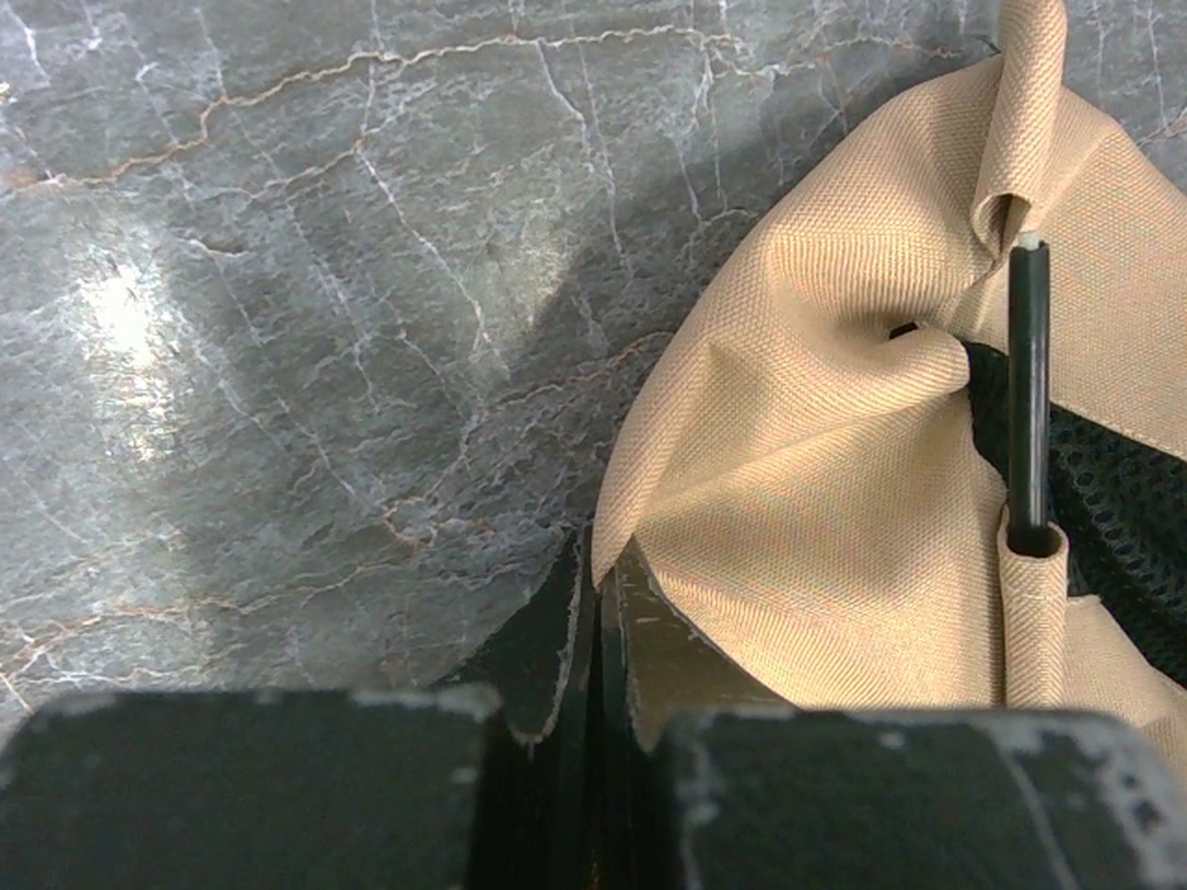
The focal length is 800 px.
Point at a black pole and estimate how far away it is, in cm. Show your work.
Position in the image: (1032, 538)
Edges: (1033, 234), (1033, 555)
Span in pixels = 555 - 234 = 321 px
Physical span ≈ 5.6 cm
Depth = focal length × physical span / span in pixels = 800 × 5.6 / 321 = 14.0 cm
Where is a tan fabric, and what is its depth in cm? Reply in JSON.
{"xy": [802, 490], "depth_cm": 14.9}
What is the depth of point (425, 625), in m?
0.147
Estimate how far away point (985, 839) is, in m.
0.030
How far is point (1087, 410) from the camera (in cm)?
16.2
